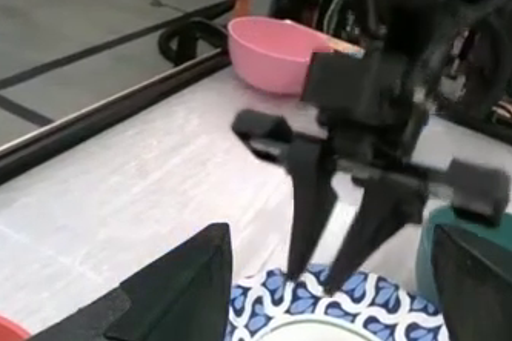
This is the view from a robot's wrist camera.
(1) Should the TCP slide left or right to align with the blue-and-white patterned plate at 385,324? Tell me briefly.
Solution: The blue-and-white patterned plate at 385,324? right.
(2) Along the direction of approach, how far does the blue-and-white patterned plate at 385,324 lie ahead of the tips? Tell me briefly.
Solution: Still 21.6cm.
